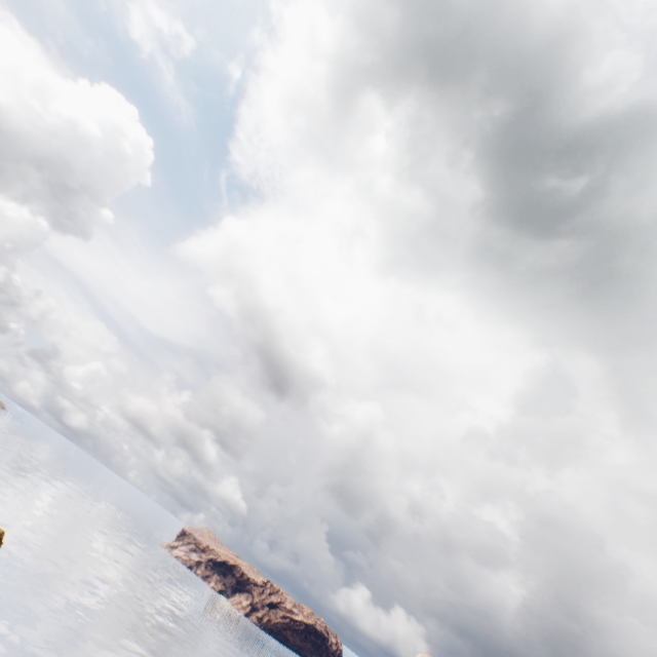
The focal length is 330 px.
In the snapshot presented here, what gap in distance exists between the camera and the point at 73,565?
7225cm

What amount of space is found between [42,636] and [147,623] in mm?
33473

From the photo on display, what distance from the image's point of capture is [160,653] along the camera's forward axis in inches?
2462

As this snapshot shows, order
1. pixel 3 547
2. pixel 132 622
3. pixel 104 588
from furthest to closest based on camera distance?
pixel 104 588
pixel 132 622
pixel 3 547

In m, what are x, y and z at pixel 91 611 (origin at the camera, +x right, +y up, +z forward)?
(-42.90, -51.28, 59.56)

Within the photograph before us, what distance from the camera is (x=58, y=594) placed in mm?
56969

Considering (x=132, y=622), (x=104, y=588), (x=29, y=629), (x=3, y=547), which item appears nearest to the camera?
(x=29, y=629)

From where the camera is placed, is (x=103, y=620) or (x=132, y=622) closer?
(x=103, y=620)

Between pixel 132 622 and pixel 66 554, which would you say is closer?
pixel 132 622

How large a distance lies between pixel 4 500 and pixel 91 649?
52688 millimetres

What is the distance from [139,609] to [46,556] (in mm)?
23505

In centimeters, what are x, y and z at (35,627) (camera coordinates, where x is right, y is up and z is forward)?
(-4051, -4136, 4541)

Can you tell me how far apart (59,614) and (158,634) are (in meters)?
26.7

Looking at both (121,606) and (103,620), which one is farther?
(121,606)

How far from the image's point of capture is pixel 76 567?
237 feet

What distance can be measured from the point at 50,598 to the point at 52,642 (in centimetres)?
1237

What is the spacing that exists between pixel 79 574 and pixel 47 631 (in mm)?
28938

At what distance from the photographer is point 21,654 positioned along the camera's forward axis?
39344 millimetres

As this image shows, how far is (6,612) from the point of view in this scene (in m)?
44.3

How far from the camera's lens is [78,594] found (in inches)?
2432

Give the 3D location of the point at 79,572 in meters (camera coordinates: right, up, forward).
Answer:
(-53.80, -52.70, 71.00)

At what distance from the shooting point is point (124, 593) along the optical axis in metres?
76.9

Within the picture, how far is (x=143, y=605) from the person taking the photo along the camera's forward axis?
7806cm
